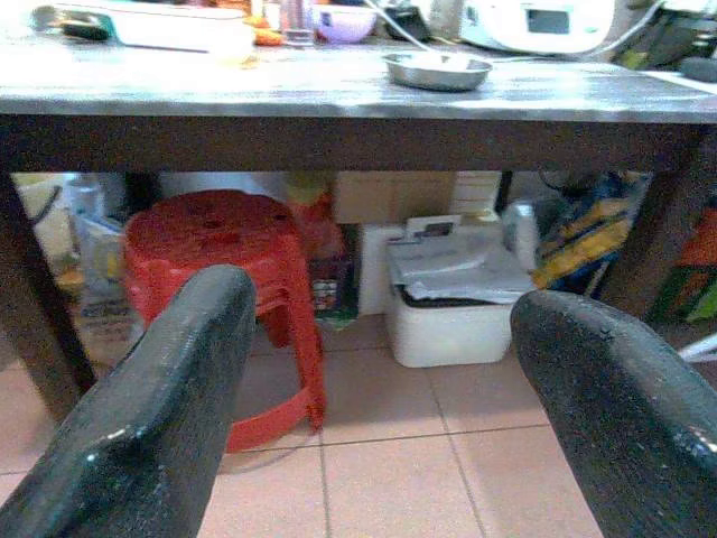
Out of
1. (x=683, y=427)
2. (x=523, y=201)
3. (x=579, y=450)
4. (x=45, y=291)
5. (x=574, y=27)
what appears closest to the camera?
(x=683, y=427)

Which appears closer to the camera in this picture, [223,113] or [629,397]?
[629,397]

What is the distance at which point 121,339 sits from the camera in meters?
1.144

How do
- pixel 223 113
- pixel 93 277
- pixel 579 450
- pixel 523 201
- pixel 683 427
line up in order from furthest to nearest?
pixel 523 201, pixel 93 277, pixel 223 113, pixel 579 450, pixel 683 427

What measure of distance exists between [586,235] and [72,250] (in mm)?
1308

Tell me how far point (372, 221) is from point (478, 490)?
0.662 metres

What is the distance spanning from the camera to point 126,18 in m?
0.773

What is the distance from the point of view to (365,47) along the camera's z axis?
94.9 centimetres

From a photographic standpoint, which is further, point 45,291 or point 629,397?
point 45,291

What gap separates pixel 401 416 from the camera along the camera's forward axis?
1052 mm

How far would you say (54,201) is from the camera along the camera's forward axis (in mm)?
1119

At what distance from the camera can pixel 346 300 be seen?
133.6 centimetres

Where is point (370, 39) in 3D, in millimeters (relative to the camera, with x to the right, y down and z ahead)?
(14, -531, 1053)

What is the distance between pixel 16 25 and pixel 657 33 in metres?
1.454

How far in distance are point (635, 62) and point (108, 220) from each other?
1.366 m

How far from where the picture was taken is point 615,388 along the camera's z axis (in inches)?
2.76

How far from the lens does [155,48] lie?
80.0 cm

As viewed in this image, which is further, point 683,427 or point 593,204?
point 593,204

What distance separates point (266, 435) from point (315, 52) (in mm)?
764

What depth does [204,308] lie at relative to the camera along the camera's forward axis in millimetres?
78

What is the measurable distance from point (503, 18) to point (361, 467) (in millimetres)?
965

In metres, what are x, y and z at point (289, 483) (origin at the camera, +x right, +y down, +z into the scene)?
(-0.150, 0.434, 0.907)

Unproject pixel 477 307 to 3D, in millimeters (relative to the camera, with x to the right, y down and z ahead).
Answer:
(268, 94, 1073)
